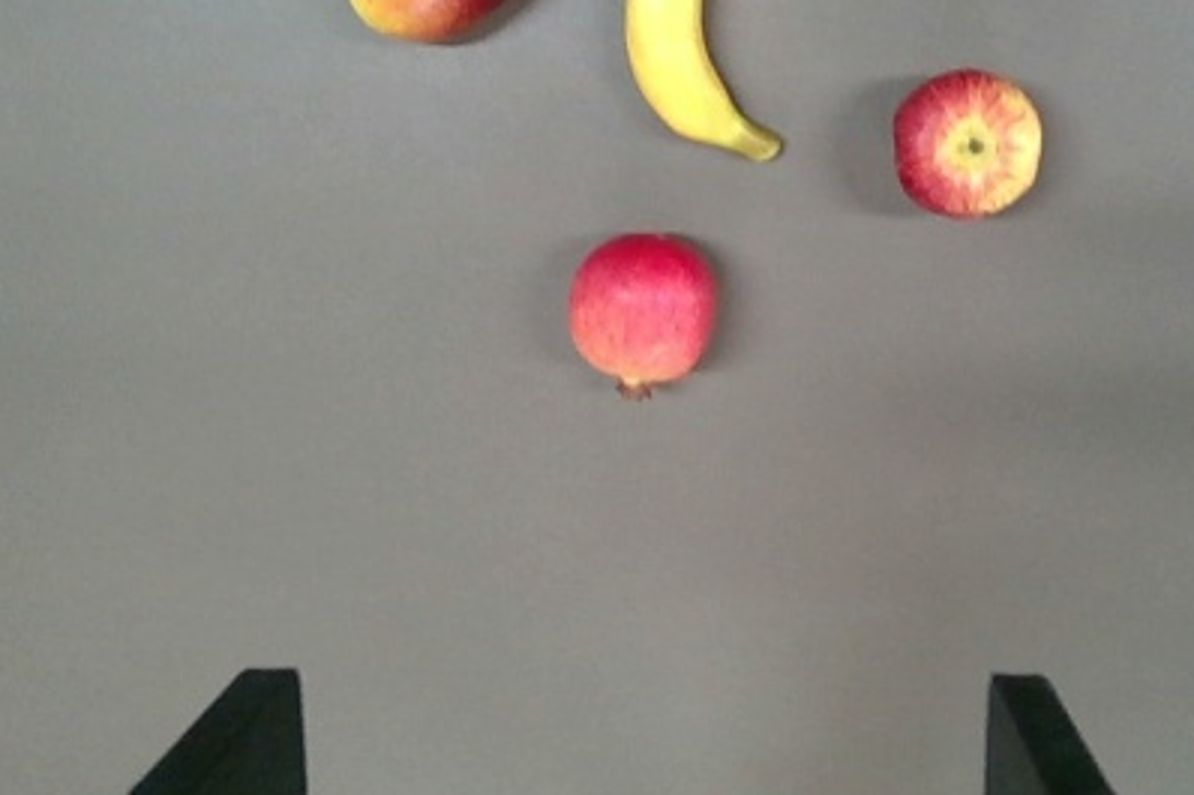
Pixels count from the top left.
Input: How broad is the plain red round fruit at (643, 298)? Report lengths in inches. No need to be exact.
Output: Somewhere near 3 inches.
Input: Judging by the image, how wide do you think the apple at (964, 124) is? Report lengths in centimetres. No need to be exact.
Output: It measures about 7 centimetres.
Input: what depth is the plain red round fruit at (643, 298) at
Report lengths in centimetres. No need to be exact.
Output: The plain red round fruit at (643, 298) sits about 58 centimetres away.
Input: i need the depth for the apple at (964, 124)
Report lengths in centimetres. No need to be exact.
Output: Its depth is about 55 centimetres.
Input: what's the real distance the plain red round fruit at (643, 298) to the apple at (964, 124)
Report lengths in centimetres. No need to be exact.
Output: They're about 18 centimetres apart.
